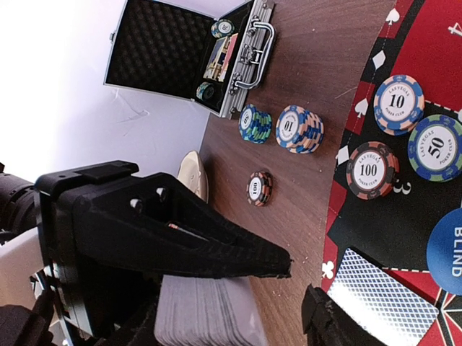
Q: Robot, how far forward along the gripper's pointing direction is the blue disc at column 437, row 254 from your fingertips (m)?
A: 0.01 m
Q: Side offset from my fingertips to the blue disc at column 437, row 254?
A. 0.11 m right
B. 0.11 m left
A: A
